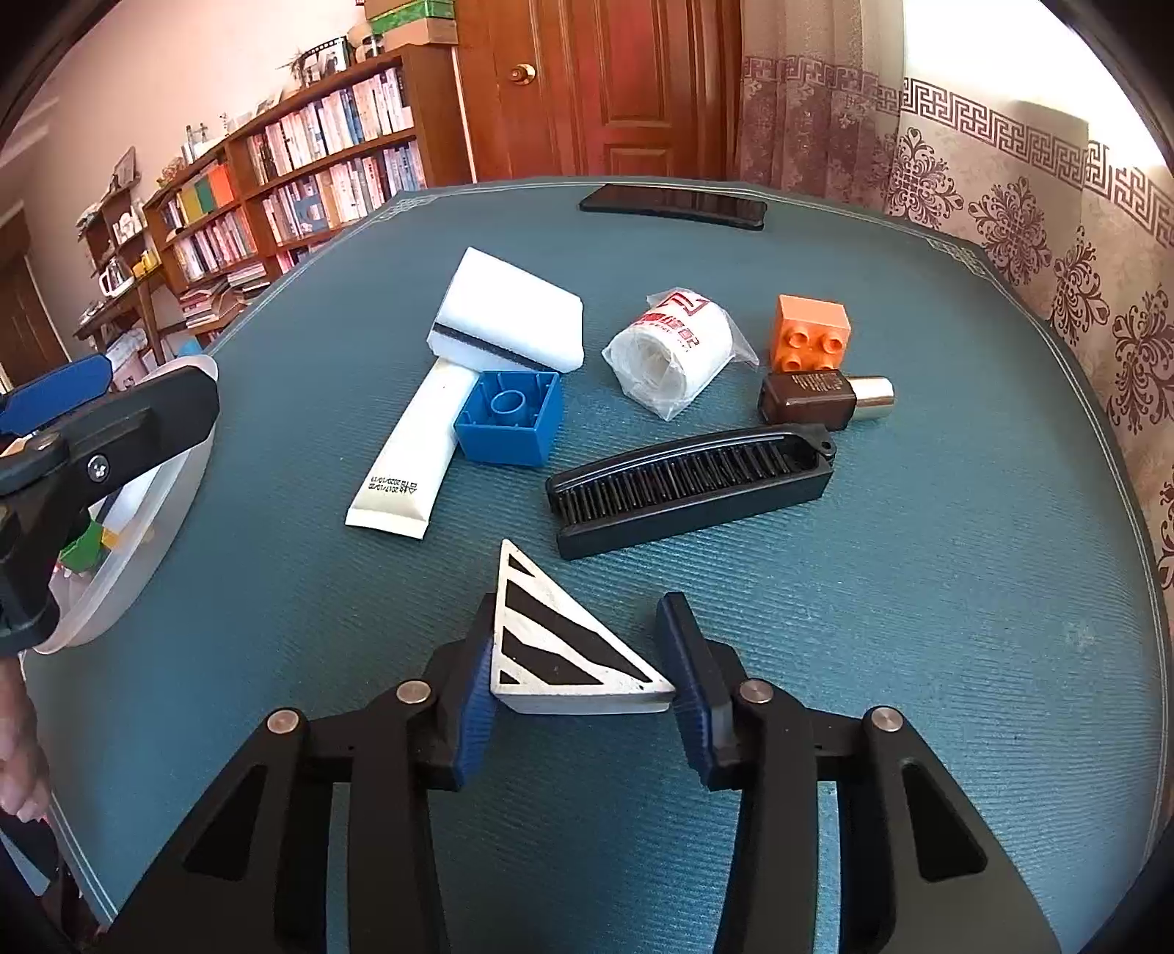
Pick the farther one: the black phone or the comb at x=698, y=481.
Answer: the black phone
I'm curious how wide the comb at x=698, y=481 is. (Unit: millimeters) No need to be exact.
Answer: 30 mm
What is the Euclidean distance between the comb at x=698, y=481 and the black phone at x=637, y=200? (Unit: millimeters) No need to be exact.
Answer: 326 mm
